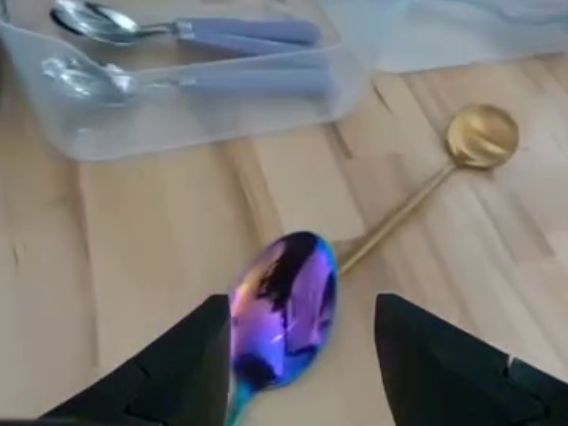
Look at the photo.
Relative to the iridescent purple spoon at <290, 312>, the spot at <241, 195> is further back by 0.064m.
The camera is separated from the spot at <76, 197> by 0.244m.
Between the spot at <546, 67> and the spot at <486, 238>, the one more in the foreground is the spot at <486, 238>.
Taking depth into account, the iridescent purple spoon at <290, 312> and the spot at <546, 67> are 0.292m apart.
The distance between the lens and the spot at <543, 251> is 0.271m.
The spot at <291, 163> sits 0.280m from the camera.
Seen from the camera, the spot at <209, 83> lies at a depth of 0.283m.
